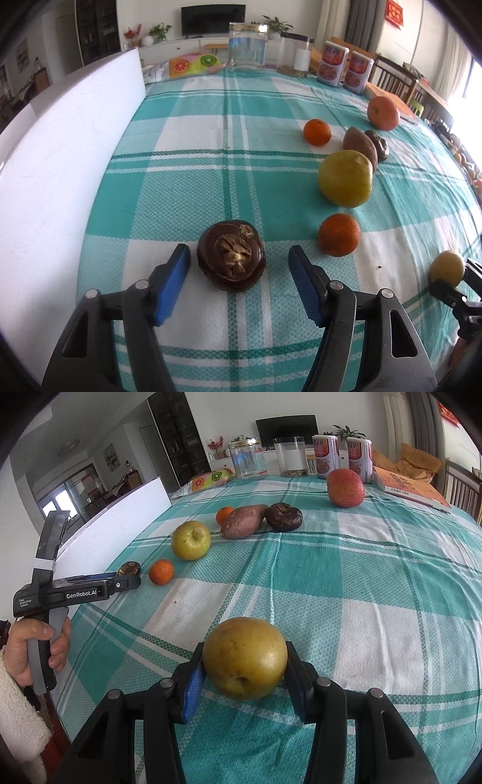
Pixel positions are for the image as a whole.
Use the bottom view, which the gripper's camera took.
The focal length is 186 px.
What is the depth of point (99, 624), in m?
0.20
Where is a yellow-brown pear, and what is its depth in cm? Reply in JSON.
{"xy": [245, 657], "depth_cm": 8.3}
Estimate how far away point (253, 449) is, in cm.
37.5
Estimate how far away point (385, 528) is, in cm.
18.6
